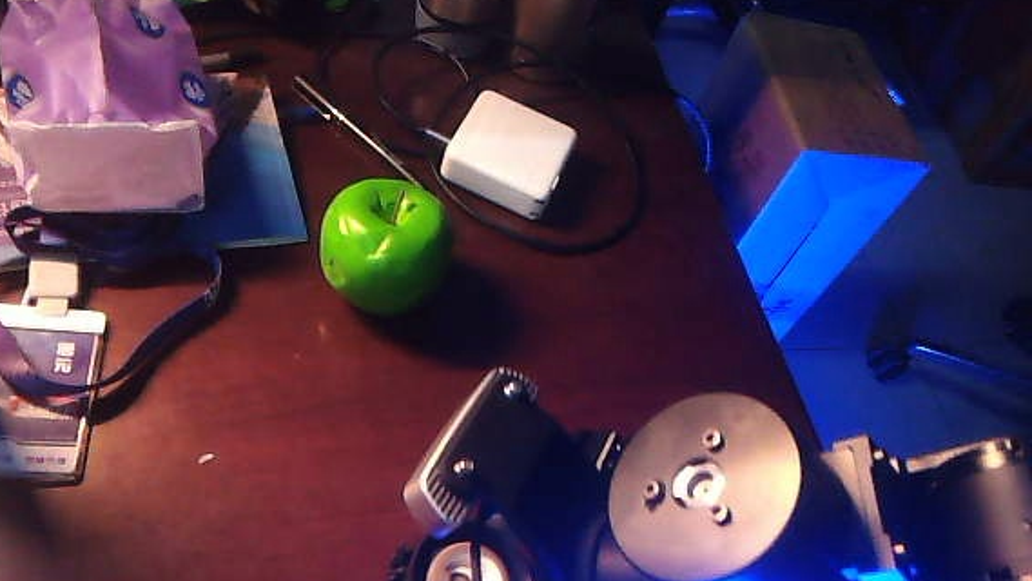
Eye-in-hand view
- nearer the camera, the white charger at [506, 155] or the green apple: the green apple
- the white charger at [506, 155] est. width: 79 millimetres
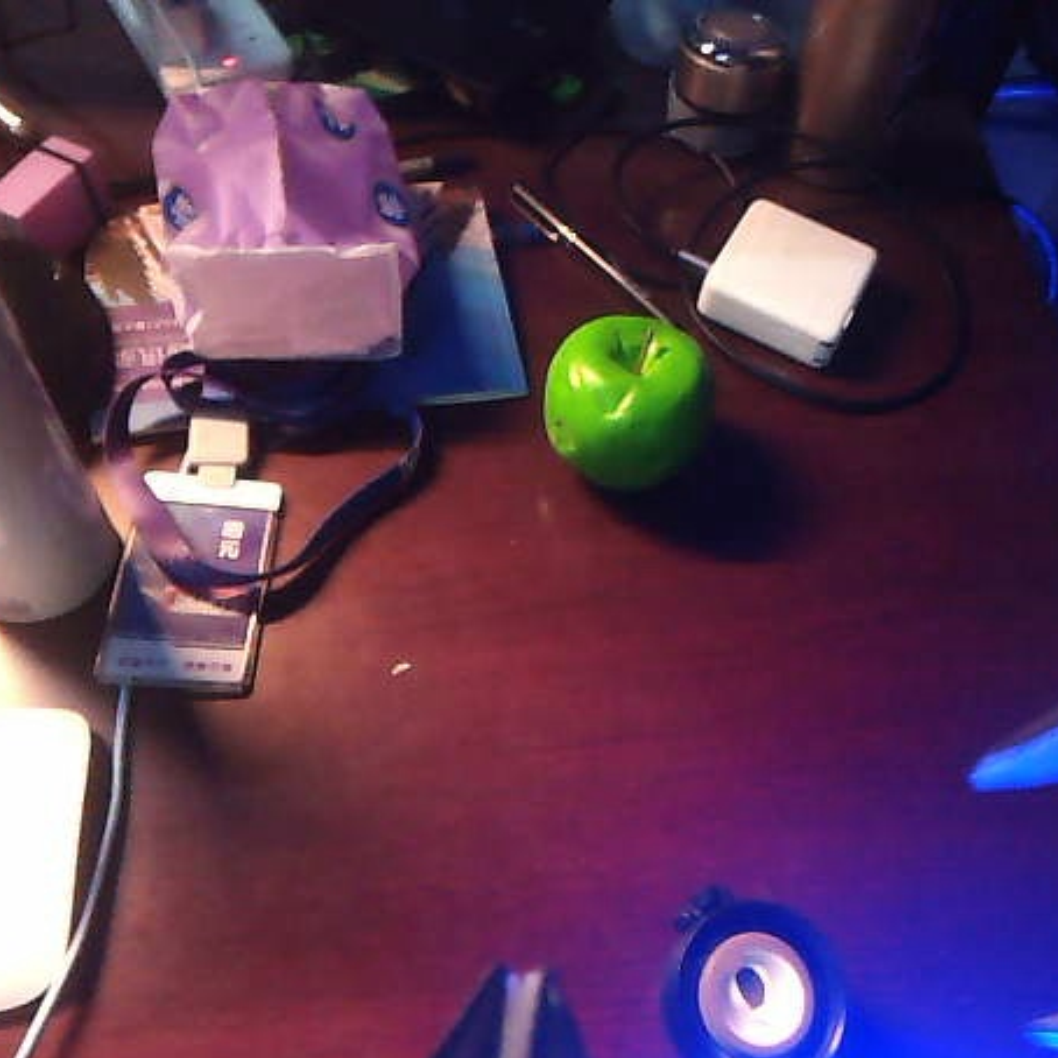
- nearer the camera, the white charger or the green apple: the green apple
